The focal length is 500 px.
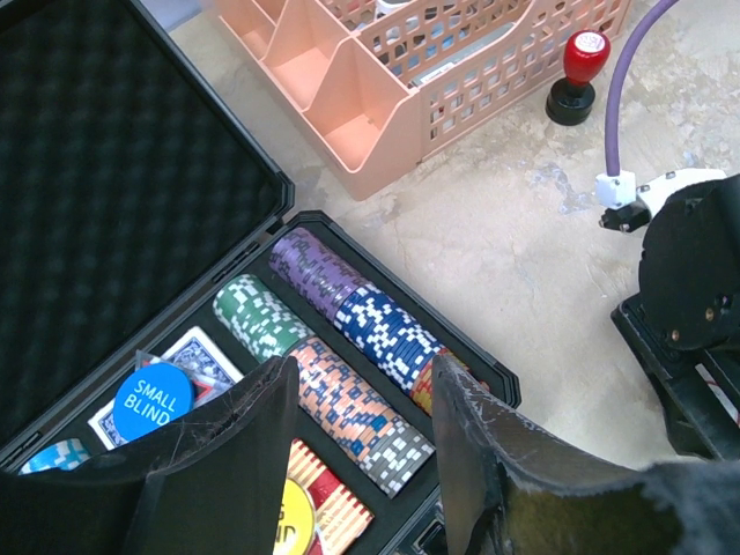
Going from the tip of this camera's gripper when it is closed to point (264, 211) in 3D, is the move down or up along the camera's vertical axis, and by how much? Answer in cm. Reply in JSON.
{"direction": "up", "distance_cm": 7.7}

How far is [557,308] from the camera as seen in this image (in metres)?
0.380

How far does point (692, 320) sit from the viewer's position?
16.8cm

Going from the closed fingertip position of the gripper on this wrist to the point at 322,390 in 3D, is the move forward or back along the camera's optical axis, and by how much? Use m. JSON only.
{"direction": "forward", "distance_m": 0.154}

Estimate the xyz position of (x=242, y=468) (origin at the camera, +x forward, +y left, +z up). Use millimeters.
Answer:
(90, 23, -35)

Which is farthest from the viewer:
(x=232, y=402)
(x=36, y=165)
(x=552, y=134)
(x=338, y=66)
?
(x=552, y=134)

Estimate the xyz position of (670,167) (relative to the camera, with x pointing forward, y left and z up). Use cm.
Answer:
(42.1, -26.1, 9.6)

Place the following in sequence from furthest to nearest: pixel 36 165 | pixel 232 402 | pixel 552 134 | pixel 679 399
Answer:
1. pixel 552 134
2. pixel 36 165
3. pixel 679 399
4. pixel 232 402

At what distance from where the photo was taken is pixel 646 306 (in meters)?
0.194

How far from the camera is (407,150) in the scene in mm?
419

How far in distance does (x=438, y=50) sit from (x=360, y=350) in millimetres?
310

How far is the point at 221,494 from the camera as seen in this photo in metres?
0.079

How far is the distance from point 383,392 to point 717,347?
0.189 meters

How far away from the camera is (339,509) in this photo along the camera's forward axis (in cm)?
28.1

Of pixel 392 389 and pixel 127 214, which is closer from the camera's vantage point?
pixel 392 389

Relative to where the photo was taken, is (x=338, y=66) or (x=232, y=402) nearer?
(x=232, y=402)

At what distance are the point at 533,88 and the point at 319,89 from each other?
202 millimetres

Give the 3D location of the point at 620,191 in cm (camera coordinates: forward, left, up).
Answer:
(29.8, -15.3, 5.3)

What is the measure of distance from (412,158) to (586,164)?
0.154m

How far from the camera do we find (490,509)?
0.218 ft

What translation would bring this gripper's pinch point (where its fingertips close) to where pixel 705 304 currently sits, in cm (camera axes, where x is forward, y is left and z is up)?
(1.3, -11.5, 1.7)

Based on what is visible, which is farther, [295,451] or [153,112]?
[153,112]

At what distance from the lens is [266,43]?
510 mm

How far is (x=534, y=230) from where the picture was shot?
0.409 metres

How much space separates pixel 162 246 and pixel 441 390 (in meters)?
0.299

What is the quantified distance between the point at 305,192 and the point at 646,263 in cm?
31.2

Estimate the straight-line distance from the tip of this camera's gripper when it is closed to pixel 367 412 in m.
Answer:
0.156
